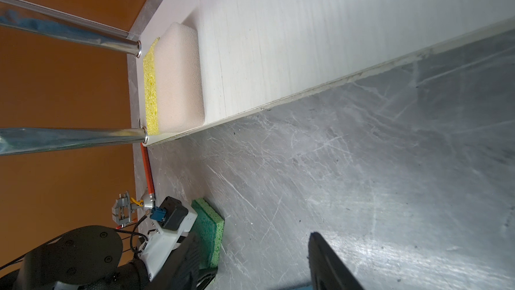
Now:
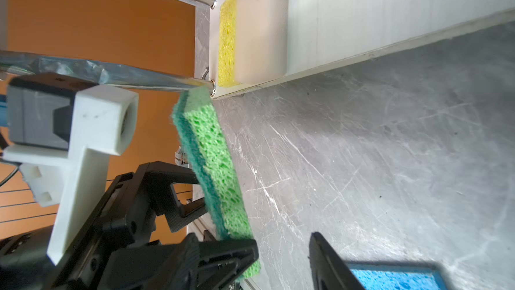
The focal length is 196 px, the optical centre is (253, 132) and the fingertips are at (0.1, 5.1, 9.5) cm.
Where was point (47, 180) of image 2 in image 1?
out of view
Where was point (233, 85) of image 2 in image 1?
[161, 133]
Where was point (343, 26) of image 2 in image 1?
[240, 84]
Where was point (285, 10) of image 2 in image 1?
[197, 66]
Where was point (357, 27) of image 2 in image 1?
[249, 86]
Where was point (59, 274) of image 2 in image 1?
out of view
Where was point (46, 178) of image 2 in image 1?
out of view
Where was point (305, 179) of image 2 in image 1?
[243, 214]
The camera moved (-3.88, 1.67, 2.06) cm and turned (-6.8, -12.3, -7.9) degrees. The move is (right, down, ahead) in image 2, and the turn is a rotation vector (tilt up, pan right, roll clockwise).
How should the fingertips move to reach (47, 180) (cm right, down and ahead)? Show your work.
In image 1: out of view, so can't triangulate
Depth by eye: about 11.4 cm
Right of the camera: about -12.1 cm
Down from the camera: about 2.6 cm
Offset = (right, down, depth) - fingertips = (-12.1, 2.6, 11.4) - (0.1, 5.1, 9.5) = (-12.2, -2.5, 1.9) cm
If I closed now, would that point be between the fingertips? no
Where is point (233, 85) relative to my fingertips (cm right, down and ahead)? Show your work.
In image 1: (161, 133)
Lens distortion: small
Corrected for the turn = (161, 133) rotated by (6.8, 12.3, 7.9) degrees = (210, 101)
Parallax in x = 210 - 233 = -23 px
Pixels from centre = 210 - 253 = -43 px
Depth = (focal length * move right - pixels from centre * move ahead) / parallax = (196 * (-3.88) - (-43) * 2.06) / (-23) = (-760.48 - (-88.58)) / (-23) = -671.9 / (-23) = 29.2 cm
Right of the camera: about -3.0 cm
Down from the camera: about -6.5 cm
Offset = (right, down, depth) - fingertips = (-3.0, -6.5, 29.2) - (0.1, 5.1, 9.5) = (-3.1, -11.6, 19.7) cm
If I closed now, would that point be between the fingertips? no
